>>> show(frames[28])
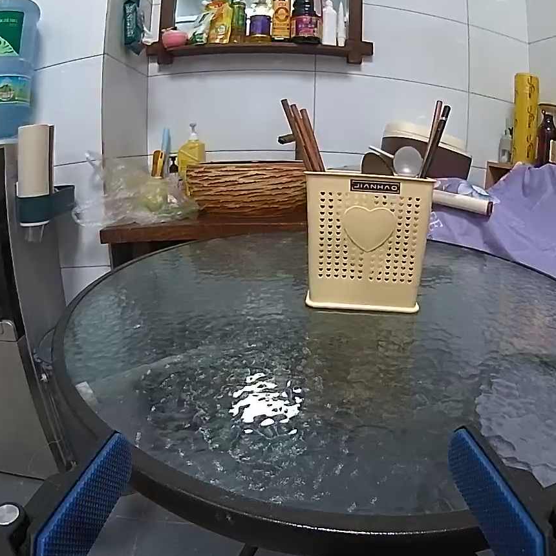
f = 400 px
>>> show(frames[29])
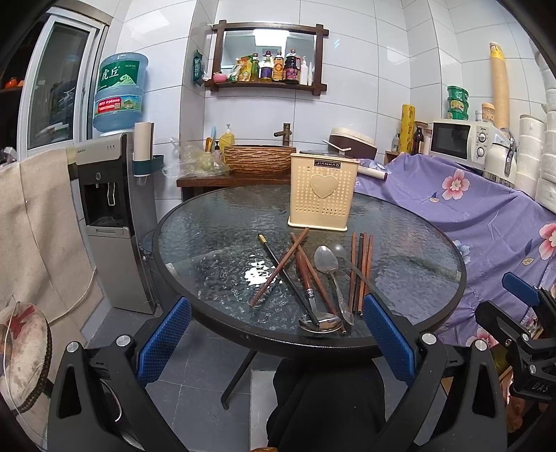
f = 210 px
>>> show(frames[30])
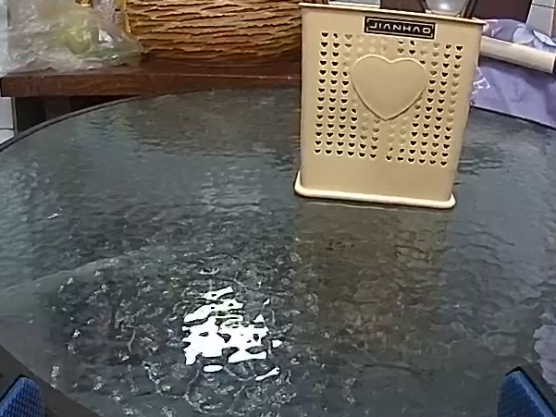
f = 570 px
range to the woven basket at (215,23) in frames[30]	94.6 cm.
